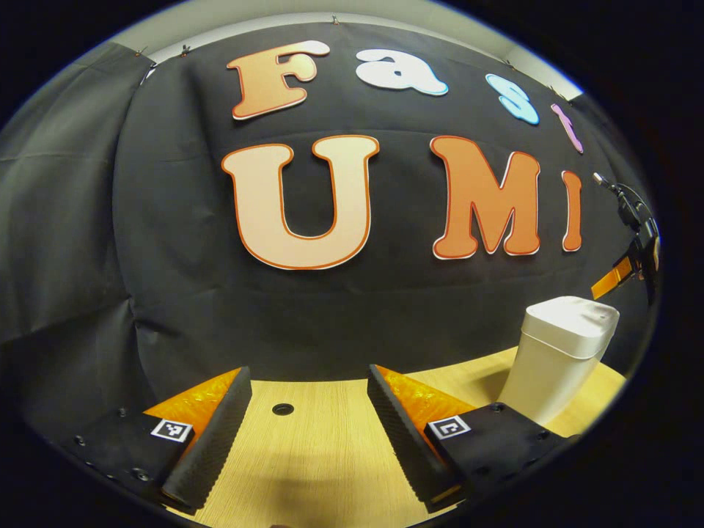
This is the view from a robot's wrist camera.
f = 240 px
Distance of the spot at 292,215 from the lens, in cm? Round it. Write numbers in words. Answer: forty-five centimetres
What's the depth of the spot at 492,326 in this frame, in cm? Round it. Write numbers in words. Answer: fifty-seven centimetres
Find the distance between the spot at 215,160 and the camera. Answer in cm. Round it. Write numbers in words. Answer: forty-two centimetres
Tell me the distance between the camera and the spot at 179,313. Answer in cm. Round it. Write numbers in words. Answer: thirty-nine centimetres
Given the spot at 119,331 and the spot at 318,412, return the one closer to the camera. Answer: the spot at 119,331
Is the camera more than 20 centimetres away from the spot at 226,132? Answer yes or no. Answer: yes
